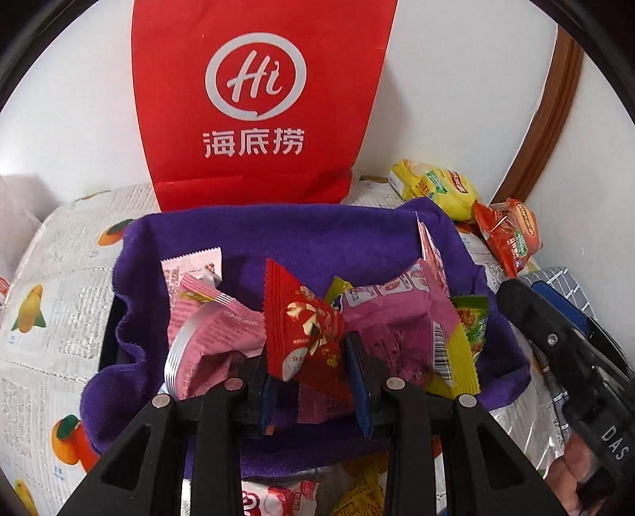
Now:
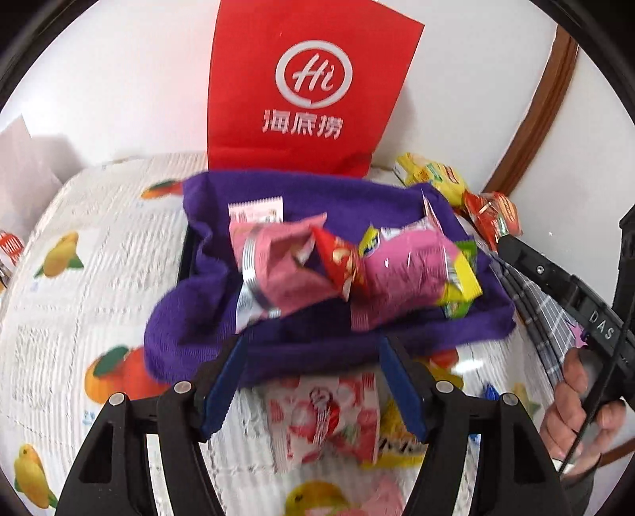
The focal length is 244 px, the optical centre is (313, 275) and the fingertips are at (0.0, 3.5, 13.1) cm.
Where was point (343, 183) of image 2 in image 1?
[312, 211]
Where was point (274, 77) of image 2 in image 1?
[205, 89]
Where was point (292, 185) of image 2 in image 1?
[243, 222]
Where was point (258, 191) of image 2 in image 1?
[201, 237]
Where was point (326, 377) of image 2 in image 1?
[257, 484]
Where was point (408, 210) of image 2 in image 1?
[401, 237]
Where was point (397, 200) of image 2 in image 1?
[385, 225]
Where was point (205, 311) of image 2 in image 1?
[127, 402]
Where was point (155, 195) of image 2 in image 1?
[110, 240]
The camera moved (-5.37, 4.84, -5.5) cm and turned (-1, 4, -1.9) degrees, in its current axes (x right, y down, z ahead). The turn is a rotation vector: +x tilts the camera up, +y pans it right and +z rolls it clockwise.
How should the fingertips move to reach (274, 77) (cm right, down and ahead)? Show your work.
In image 1: (205, 89)
Lens distortion: too large to triangulate
Estimated depth ≈ 19.1 cm
Right of the camera ≈ -4.1 cm
Down from the camera ≈ -20.9 cm
Offset = (right, down, depth) − fingertips = (-4.1, -20.9, 19.1) − (0.0, 3.5, 13.1) = (-4.1, -24.4, 6.0) cm
If I closed now, would that point be between the fingertips? no
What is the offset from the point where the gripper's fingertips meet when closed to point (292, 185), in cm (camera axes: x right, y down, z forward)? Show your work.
In image 1: (243, 222)
Lens distortion: small
Without the rotation = (243, 222) rotated by (1, -4, 1.9) degrees = (226, 214)
Shift in x = 226 − 292 = -66 px
Pixels from centre = 226 − 313 = -87 px
Depth = (focal length × move right − pixels from centre × move ahead) ÷ shift = (244 × (-5.37) − (-87) × (-5.5)) ÷ (-66) = (-1310.28 − 478.5) ÷ (-66) = -1788.78 ÷ (-66) = 27.1 cm
Right of the camera ≈ -2.4 cm
Down from the camera ≈ -10.6 cm
Offset = (right, down, depth) − fingertips = (-2.4, -10.6, 27.1) − (0.0, 3.5, 13.1) = (-2.4, -14.1, 14.0) cm
If I closed now, would that point be between the fingertips? no
